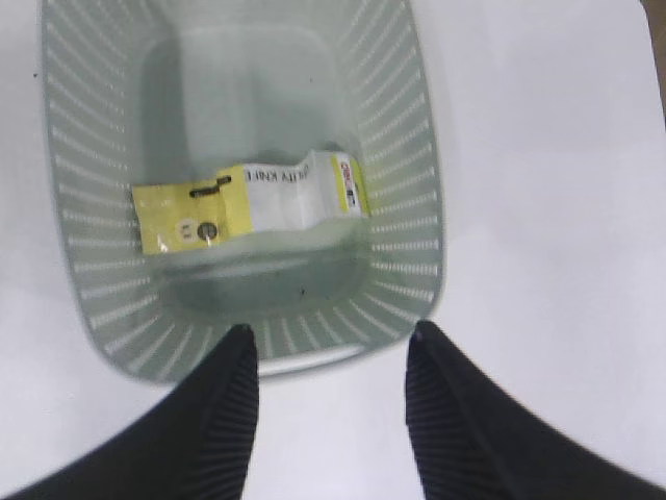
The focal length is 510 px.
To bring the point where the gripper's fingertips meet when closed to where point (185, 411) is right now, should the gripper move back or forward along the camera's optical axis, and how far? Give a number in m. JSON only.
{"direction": "back", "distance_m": 0.041}

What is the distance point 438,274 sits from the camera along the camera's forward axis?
216 millimetres

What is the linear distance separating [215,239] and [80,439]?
0.418 ft

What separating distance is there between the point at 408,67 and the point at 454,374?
6.99 inches

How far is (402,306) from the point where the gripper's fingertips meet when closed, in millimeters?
125

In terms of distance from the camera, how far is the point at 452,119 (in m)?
0.320

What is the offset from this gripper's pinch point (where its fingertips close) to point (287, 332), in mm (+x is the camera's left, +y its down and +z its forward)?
(23, 27, 140)

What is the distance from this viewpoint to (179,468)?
0.066 meters

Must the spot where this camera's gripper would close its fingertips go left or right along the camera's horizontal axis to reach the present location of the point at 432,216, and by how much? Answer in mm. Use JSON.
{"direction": "right", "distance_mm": 44}

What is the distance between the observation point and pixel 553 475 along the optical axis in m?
0.063

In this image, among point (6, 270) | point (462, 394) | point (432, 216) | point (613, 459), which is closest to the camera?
point (462, 394)

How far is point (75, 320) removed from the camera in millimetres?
278

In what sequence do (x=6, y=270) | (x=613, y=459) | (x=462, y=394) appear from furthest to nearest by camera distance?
1. (x=613, y=459)
2. (x=6, y=270)
3. (x=462, y=394)

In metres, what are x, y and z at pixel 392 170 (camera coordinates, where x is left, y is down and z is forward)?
(-0.030, -0.031, 0.266)

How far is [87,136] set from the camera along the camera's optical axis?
9.37 inches

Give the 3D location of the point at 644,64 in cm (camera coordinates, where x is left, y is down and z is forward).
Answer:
(-20.7, -11.1, 34.3)

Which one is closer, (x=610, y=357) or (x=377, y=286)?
(x=377, y=286)

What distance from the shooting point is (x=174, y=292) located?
28.5 cm

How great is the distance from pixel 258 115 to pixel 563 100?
0.642 ft

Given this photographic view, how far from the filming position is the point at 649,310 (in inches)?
13.07

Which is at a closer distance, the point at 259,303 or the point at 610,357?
the point at 259,303

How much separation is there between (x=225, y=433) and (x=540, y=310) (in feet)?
0.909

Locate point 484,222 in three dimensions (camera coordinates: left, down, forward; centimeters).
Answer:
(-9.3, -0.5, 31.8)

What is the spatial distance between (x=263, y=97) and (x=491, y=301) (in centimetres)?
18.5

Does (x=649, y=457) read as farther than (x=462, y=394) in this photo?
Yes

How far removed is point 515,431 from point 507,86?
0.956 feet

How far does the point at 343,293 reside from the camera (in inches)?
11.74
